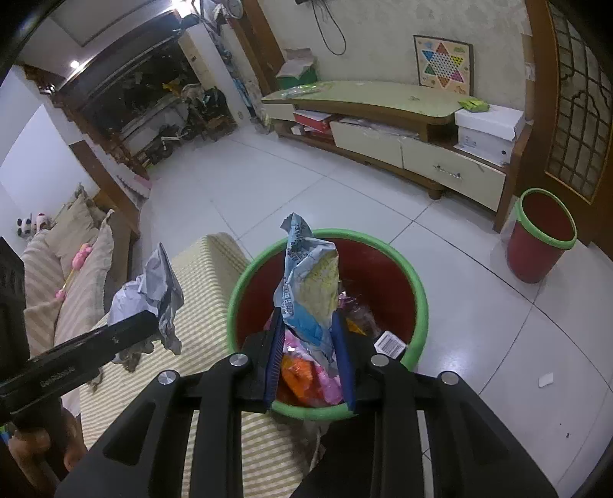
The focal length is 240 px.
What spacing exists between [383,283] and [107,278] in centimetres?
129.8

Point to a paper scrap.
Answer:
[546, 379]

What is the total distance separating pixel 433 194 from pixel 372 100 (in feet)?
1.669

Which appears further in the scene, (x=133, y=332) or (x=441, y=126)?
(x=441, y=126)

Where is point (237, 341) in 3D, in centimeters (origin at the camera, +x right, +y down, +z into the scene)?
(-8.7, 10.6, 27.8)

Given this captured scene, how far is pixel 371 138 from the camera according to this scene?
101.2 cm

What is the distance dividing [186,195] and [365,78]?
1720 mm

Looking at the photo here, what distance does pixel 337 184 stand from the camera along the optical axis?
3.944 feet

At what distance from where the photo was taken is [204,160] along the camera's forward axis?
231.2 cm

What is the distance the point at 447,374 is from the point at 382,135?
109.3 centimetres

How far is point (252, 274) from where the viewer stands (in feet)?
1.070

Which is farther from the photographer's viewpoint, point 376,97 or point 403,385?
point 376,97

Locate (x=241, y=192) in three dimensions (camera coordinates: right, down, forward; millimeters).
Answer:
(-436, -443, 1498)

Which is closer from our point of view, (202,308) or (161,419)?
(161,419)

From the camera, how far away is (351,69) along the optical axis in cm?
115.7

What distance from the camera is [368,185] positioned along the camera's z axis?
3.672 ft

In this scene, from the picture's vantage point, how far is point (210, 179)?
185.8 centimetres

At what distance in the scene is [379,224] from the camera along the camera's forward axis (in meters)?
0.949
